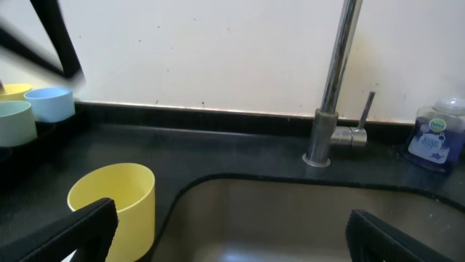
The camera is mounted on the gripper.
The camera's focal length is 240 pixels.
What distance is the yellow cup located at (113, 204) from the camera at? Roughly 3.7in.
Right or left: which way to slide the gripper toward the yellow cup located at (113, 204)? Left, judging by the image.
